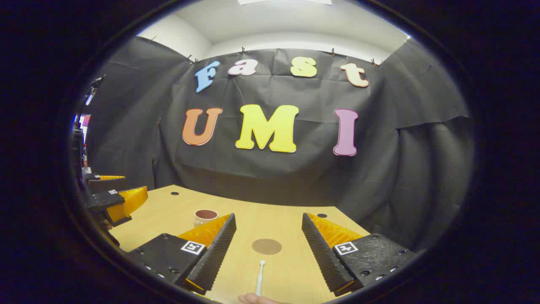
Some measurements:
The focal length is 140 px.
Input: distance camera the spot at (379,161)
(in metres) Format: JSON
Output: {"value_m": 0.786}
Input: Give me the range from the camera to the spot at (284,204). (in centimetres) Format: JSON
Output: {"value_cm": 83.1}
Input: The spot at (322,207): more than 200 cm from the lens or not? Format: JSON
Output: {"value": false}
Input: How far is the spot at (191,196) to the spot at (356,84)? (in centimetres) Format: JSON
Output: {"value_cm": 169.3}
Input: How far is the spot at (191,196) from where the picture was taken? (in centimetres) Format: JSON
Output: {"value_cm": 73.6}
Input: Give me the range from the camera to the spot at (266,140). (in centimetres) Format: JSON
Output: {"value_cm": 85.0}
